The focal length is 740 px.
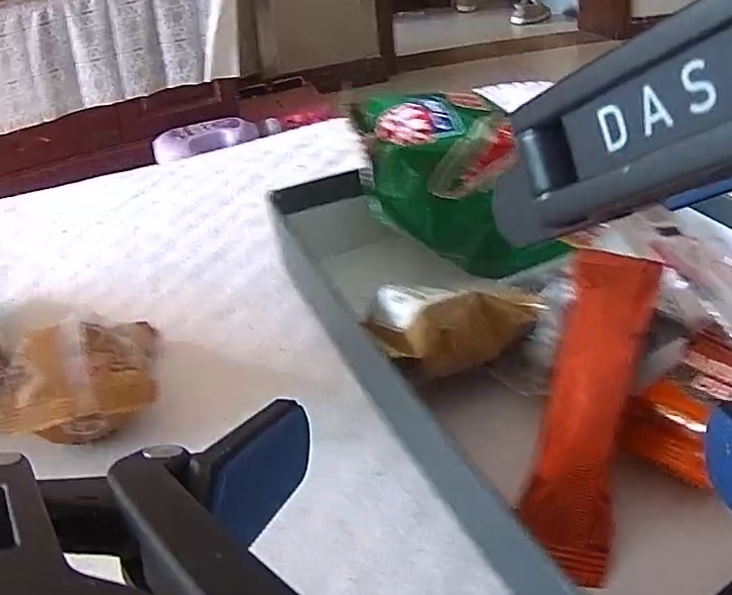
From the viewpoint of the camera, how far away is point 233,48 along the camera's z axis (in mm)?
1821

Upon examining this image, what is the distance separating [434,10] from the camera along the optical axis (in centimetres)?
345.1

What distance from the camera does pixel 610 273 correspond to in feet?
0.760

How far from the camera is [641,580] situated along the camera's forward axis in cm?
18.4

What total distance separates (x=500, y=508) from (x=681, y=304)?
0.112 metres

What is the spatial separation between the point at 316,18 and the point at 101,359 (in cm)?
221.1

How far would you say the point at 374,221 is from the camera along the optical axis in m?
0.369

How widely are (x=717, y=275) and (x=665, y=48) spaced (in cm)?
17.6

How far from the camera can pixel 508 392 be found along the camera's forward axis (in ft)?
0.858

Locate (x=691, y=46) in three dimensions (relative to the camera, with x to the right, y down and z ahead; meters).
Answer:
(0.037, -0.029, 0.076)

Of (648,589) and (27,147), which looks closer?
(648,589)

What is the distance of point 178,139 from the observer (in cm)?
179.5

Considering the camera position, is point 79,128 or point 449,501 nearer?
point 449,501

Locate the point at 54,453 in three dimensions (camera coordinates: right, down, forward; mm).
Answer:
(-125, 62, 269)

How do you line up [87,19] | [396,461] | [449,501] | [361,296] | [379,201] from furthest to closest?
[87,19] > [361,296] > [379,201] > [396,461] > [449,501]

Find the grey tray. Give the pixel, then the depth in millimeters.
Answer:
[402,400], 223 millimeters

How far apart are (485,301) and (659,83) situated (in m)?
0.165

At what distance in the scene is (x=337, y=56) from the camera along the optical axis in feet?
7.718
